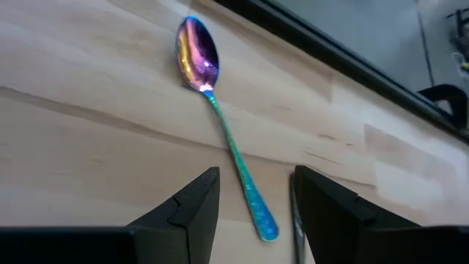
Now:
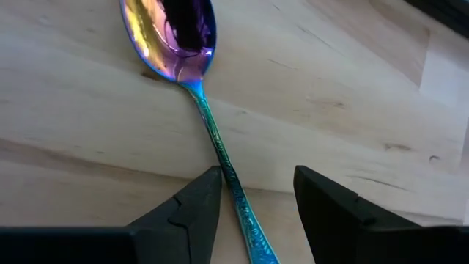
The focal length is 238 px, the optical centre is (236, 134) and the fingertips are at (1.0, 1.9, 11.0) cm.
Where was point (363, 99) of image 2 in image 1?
[302, 107]
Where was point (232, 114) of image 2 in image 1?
[230, 110]
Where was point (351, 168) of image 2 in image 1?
[302, 147]
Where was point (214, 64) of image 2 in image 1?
[219, 81]
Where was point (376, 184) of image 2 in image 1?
[319, 159]
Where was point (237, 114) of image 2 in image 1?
[233, 110]
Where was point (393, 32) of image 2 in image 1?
[311, 73]
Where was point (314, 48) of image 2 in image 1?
[269, 78]
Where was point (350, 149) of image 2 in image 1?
[299, 136]
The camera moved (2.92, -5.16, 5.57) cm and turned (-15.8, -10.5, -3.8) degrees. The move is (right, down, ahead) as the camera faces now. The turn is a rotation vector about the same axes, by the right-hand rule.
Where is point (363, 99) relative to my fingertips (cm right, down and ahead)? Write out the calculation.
In image 1: (302, 107)
Lens distortion: small
Without the rotation = (302, 107) rotated by (15.8, 10.5, 3.8) degrees = (364, 38)
Disparity in y = 38 - 99 = -61 px
Pixels from centre = 38 - 134 = -96 px
Depth = (focal length * move down - pixels from centre * move ahead) / disparity = (238 * (-5.16) - (-96) * 5.57) / (-61) = (-1228.08 - (-534.72)) / (-61) = -693.36 / (-61) = 11.4 cm
Right of the camera = (x - centre x) * depth / focal length = (363 - 236) * 11.4 / 238 = 6.1 cm
Down from the camera = (y - centre y) * depth / focal length = (99 - 134) * 11.4 / 238 = -1.7 cm
From the fingertips = (right, down, depth) - fingertips = (6.1, -1.7, 11.4) - (1.0, 1.9, 11.0) = (5.1, -3.6, 0.4) cm
Between the fingers? no
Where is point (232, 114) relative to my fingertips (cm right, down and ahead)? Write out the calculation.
In image 1: (230, 110)
Lens distortion: small
Without the rotation = (230, 110) rotated by (15.8, 10.5, 3.8) degrees = (279, 40)
Disparity in y = 40 - 114 = -74 px
Pixels from centre = 40 - 134 = -94 px
Depth = (focal length * move down - pixels from centre * move ahead) / disparity = (238 * (-5.16) - (-94) * 5.57) / (-74) = (-1228.08 - (-523.58)) / (-74) = -704.5 / (-74) = 9.5 cm
Right of the camera = (x - centre x) * depth / focal length = (232 - 236) * 9.5 / 238 = -0.2 cm
Down from the camera = (y - centre y) * depth / focal length = (114 - 134) * 9.5 / 238 = -0.8 cm
From the fingertips = (right, down, depth) - fingertips = (-0.2, -0.8, 9.5) - (1.0, 1.9, 11.0) = (-1.2, -2.7, -1.5) cm
Between the fingers? no
